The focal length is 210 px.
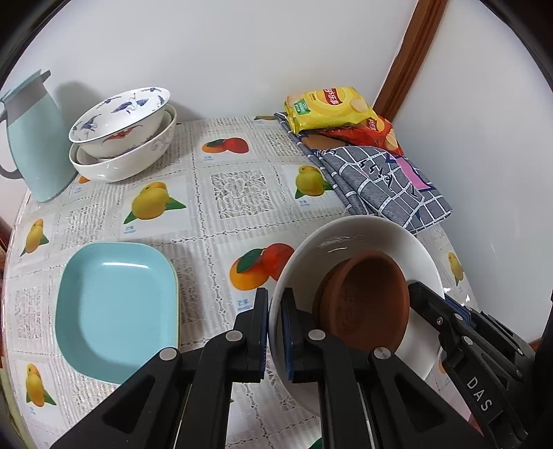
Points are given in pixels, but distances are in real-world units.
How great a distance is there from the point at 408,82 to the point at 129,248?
2.453ft

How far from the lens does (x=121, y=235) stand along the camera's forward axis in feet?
0.721

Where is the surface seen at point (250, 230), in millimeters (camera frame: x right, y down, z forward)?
(-28, -12, 267)

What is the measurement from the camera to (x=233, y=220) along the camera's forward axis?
0.269 m

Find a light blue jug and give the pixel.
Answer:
(31, 138)

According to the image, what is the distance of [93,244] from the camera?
6.68 inches

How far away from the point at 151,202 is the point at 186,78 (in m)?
0.273

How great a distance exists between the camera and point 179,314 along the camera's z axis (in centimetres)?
16.7

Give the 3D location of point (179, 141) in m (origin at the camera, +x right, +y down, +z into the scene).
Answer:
(-0.171, -0.182, 0.335)

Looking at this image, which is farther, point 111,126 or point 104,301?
point 111,126

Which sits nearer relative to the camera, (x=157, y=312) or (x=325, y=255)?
(x=325, y=255)

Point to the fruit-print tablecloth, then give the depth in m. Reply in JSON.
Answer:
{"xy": [238, 193], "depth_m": 0.293}

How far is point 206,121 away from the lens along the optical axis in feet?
1.265

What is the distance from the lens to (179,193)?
0.890 ft

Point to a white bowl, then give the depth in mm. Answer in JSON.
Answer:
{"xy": [366, 238], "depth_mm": 128}

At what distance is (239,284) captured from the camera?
22.9cm

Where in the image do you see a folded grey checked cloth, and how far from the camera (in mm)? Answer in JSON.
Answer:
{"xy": [383, 179], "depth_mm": 339}

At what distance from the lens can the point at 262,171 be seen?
1.064 feet

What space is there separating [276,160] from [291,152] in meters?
0.045

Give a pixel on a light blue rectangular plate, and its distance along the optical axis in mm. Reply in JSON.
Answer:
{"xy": [117, 307], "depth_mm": 172}

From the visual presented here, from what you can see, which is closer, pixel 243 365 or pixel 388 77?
pixel 243 365

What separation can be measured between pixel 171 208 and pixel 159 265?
0.321 feet
